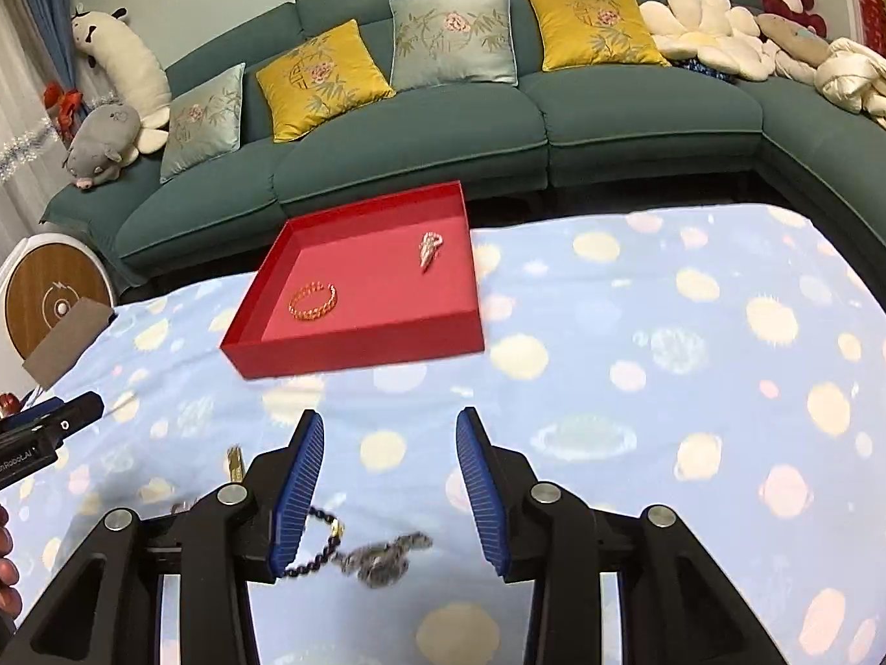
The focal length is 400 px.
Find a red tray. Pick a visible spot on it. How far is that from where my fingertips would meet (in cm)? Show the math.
Where the fingertips would meet: at (391, 423), depth: about 12.9 cm
Red tray: at (354, 357), depth: about 34.1 cm
Forward = object depth - fingertip depth = 34.1 - 12.9 = 21.2 cm
Right of the fingertips: about -3.0 cm
Down from the fingertips: about 0.2 cm
Distance = sqrt(forward^2 + right^2 + down^2) = sqrt(21.2^2 + (-3.0)^2 + 0.2^2) = 21.4 cm
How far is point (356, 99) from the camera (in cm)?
113.8
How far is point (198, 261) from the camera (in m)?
1.226
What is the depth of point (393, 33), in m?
1.166
